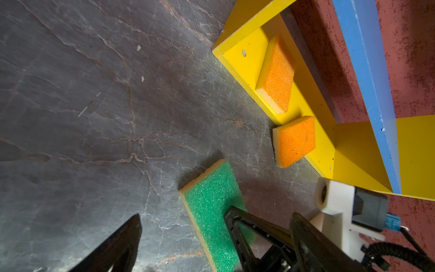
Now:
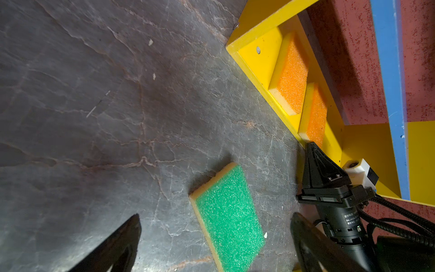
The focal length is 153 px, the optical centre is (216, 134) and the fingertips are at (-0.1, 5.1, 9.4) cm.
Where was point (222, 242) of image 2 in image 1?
[211, 235]
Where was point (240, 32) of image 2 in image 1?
[224, 36]
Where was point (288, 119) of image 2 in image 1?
[276, 118]
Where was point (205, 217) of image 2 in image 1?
[194, 210]
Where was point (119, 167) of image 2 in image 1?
[109, 162]
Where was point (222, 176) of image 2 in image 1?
[211, 171]
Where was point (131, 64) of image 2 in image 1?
[120, 68]
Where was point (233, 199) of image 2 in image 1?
[222, 193]
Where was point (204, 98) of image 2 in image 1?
[192, 98]
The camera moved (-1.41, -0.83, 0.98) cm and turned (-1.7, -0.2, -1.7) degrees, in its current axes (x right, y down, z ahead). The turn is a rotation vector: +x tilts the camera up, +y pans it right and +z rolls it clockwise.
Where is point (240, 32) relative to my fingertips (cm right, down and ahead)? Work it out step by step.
In image 1: (224, 36)
Lens distortion: small
Without the rotation = (224, 36) rotated by (1.7, 0.2, 1.7) degrees = (228, 30)
Disparity in x = 228 - 240 = -12 px
Pixels from centre = 228 - 216 = 12 px
Depth = (focal length * move right - pixels from centre * move ahead) / disparity = (153 * (-1.41) - 12 * 0.98) / (-12) = (-215.73 - 11.76) / (-12) = -227.49 / (-12) = 19.0 cm
Right of the camera ~ 3.0 cm
Down from the camera ~ -11.9 cm
Offset = (right, down, depth) - fingertips = (3.0, -11.9, 19.0) - (-0.1, 5.1, 9.4) = (3.1, -17.0, 9.6) cm
Would the fingertips close on that exact spot? no
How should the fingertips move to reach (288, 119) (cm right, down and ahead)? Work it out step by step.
In image 1: (276, 118)
Lens distortion: small, but non-square pixels can throw off triangulation
Depth by eye ~ 27.7 cm
Right of the camera = (x - centre x) * depth / focal length = (288 - 216) * 27.7 / 153 = 13.0 cm
Down from the camera = (y - centre y) * depth / focal length = (119 - 134) * 27.7 / 153 = -2.7 cm
Offset = (right, down, depth) - fingertips = (13.0, -2.7, 27.7) - (-0.1, 5.1, 9.4) = (13.1, -7.8, 18.3) cm
Would the fingertips close on that exact spot? no
